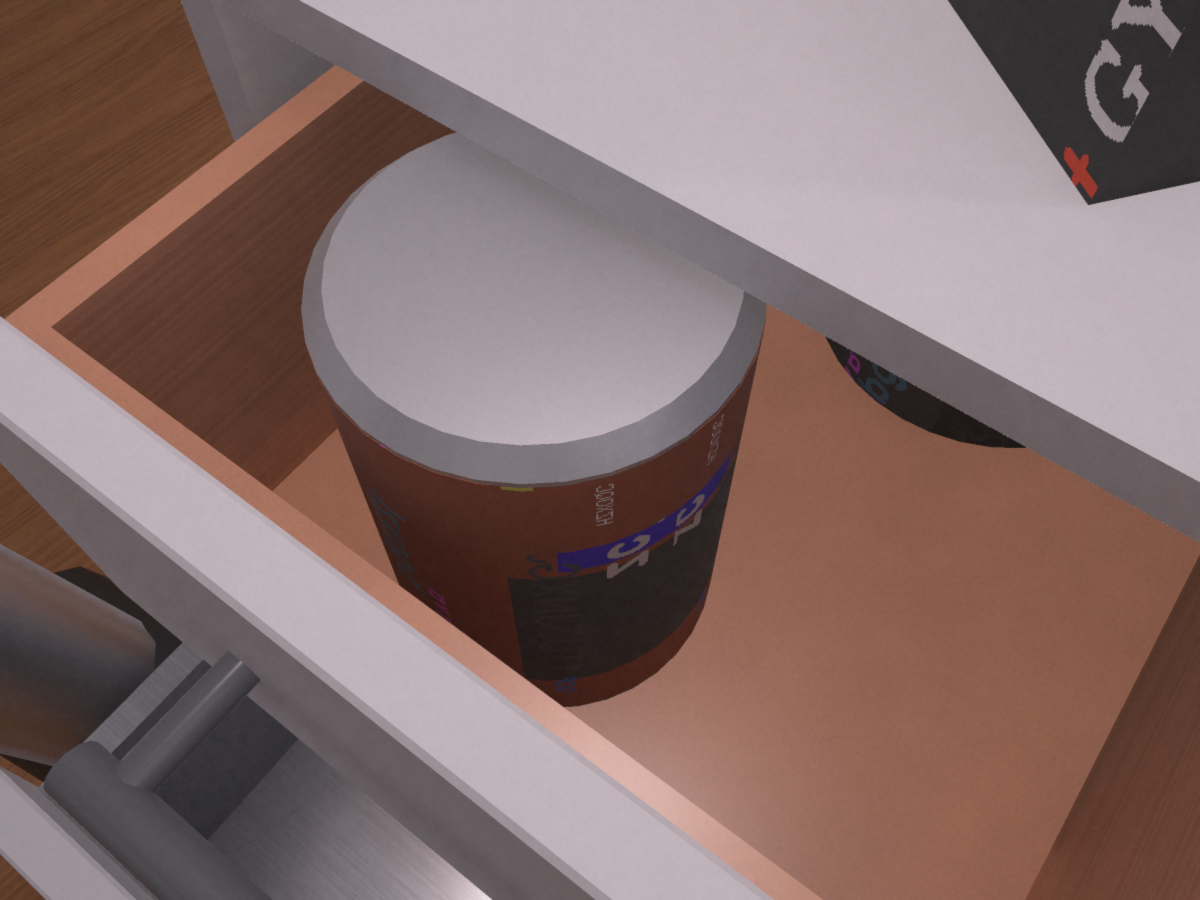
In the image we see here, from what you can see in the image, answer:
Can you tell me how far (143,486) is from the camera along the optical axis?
0.482 ft

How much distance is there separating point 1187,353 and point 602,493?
3.21 inches

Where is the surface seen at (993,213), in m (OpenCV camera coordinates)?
(0.057, -0.034, 0.156)

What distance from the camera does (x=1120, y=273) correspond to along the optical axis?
15.0 cm

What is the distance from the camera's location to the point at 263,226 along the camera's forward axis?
0.219m

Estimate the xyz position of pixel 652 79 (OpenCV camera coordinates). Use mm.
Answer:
(8, -59, 171)

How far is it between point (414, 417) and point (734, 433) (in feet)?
0.179

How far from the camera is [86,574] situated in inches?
18.63

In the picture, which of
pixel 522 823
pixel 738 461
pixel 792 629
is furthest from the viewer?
pixel 738 461

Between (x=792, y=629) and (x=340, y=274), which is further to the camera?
(x=792, y=629)

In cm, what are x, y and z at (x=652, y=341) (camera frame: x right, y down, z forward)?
(0.8, -1.6, 16.1)

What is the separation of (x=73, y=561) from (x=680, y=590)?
0.603 meters

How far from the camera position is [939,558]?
26.3cm

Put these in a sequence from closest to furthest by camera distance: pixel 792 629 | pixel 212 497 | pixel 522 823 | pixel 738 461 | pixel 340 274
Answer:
1. pixel 522 823
2. pixel 212 497
3. pixel 340 274
4. pixel 792 629
5. pixel 738 461

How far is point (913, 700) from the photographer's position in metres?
0.245

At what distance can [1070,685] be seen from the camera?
0.247 meters

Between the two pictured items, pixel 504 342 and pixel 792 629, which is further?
pixel 792 629

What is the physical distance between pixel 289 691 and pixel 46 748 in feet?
0.906

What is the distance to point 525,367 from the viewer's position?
15.8cm

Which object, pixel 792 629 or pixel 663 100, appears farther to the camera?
pixel 792 629

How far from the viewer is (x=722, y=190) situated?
0.158 metres

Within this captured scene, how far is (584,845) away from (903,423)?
188 millimetres

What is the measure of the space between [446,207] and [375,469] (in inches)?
1.74
